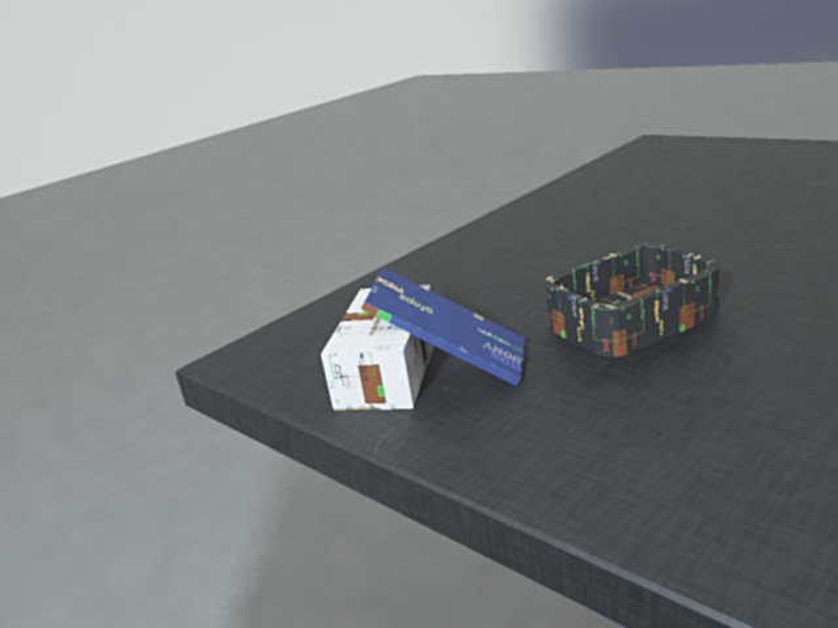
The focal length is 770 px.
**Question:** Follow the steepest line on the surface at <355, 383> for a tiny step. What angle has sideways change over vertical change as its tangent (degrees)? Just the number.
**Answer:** 0

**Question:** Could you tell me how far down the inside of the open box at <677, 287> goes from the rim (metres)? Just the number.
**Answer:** 0.025

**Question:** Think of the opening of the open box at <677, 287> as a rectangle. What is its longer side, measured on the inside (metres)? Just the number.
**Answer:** 0.083

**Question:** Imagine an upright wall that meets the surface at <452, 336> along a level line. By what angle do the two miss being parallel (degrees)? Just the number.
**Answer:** 58

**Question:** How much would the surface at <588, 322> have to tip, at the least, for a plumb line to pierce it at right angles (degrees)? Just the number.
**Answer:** 90

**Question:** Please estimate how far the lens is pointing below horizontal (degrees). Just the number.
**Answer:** 24

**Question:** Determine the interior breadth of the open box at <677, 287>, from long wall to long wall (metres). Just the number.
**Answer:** 0.057

